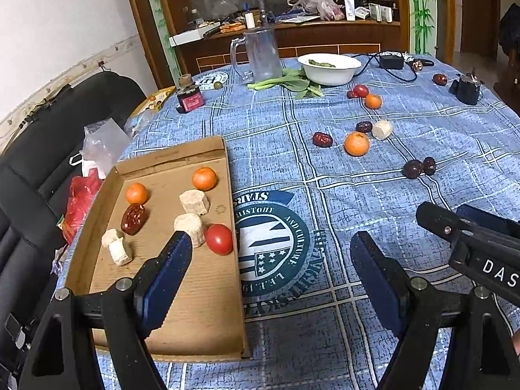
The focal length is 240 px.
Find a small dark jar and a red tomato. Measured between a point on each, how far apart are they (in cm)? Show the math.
Small dark jar: pixel (190, 98), depth ≈ 52.5 cm
Red tomato: pixel (219, 239), depth ≈ 23.1 cm
Difference in the image plane ≈ 27.2 cm
Depth difference = 52.5 - 23.1 = 29.4 cm
Distance = sqrt(difference in the image plane^2 + depth difference^2) = sqrt(27.2^2 + 29.4^2) = 40.1 cm
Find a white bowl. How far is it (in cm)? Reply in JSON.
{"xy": [329, 69], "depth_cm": 48.0}
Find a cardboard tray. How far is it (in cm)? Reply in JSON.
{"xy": [210, 315], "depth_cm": 18.8}
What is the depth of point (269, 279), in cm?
21.6
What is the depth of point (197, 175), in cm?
31.3
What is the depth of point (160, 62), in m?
1.395
